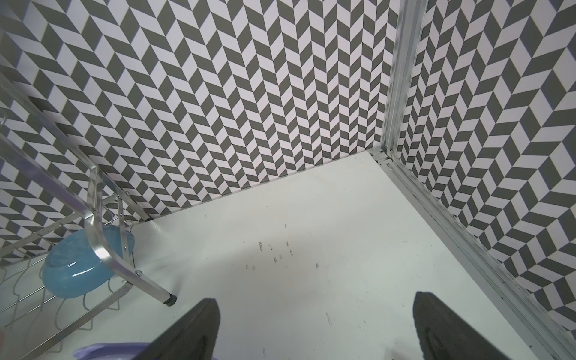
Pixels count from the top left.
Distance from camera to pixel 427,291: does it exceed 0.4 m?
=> No.
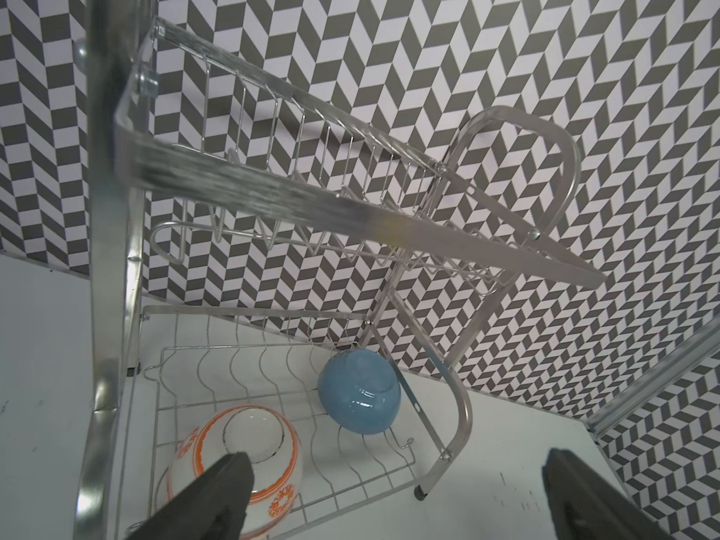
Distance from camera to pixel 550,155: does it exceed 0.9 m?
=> No.
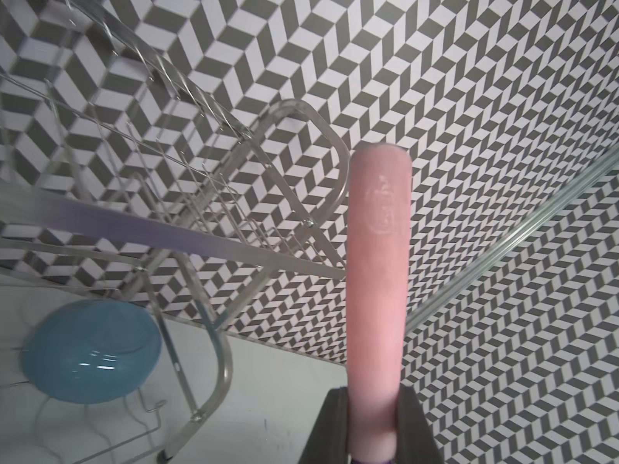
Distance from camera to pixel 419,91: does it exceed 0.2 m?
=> Yes.
